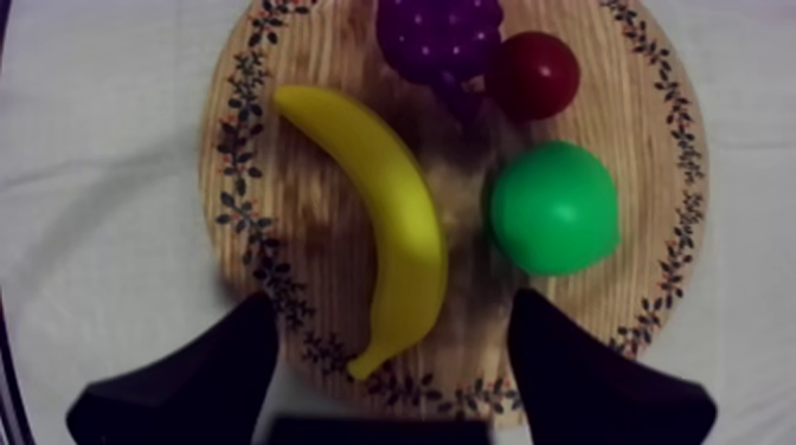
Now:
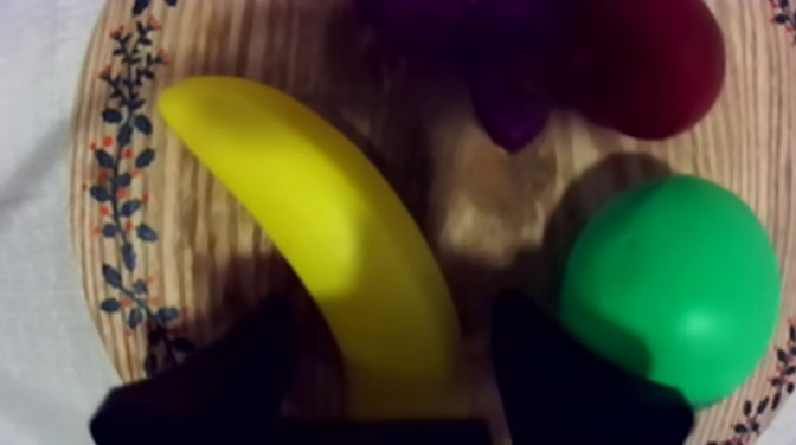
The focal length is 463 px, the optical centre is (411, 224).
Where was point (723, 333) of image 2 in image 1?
[578, 199]
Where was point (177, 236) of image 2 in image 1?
[274, 174]
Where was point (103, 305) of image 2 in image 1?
[218, 219]
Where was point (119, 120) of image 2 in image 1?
[239, 106]
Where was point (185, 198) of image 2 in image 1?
[281, 152]
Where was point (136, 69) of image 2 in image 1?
[252, 78]
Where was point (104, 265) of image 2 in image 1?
[223, 192]
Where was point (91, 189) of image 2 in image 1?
[218, 146]
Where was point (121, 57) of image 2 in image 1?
[241, 70]
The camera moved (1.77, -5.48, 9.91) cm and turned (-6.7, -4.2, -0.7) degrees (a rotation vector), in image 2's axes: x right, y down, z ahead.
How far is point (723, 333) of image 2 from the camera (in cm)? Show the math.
Same point in image 1: (578, 199)
Lens distortion: too large to triangulate
Estimated depth ≈ 8.2 cm
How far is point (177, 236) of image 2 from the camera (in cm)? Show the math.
Same point in image 1: (274, 174)
Lens distortion: too large to triangulate
Estimated depth ≈ 12.3 cm
